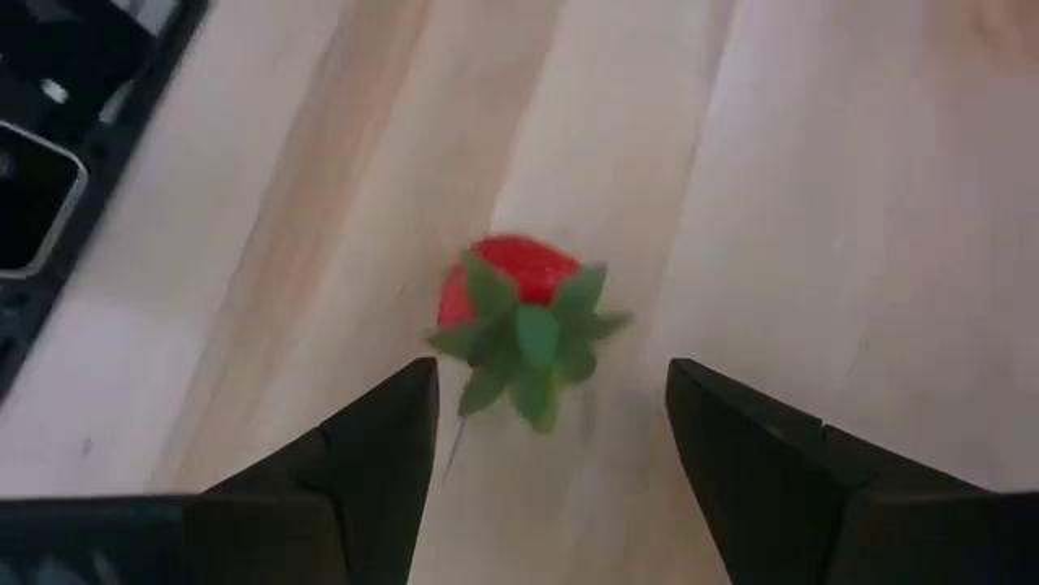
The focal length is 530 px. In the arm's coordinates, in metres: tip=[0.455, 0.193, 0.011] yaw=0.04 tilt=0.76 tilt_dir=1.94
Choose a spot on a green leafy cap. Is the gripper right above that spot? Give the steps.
Green leafy cap: at (518, 317)
Going straight down, the gripper lands at: (579, 388)
Offset right in the image ≈ -0.011 m
Offset up in the image ≈ 0.014 m
Image right, in the arm's axes = (cos(yaw), sin(yaw)) = (cos(0.04), sin(0.04)) = (0.999, 0.040)
Image up, in the arm's axes = (-sin(yaw), cos(yaw)) = (-0.040, 0.999)
Move = offset right · image right + offset up · image up = -0.011 · (0.999, 0.040) + 0.014 · (-0.040, 0.999) = (-0.012, 0.014) m
Target = tip + move = (0.455, 0.193) + (-0.012, 0.014) = (0.443, 0.207) m
Length of the move = √((-0.012)² + 0.014²) = 0.018 m
Lined up (within 0.02 m)? 0.018 < 0.02, so yes
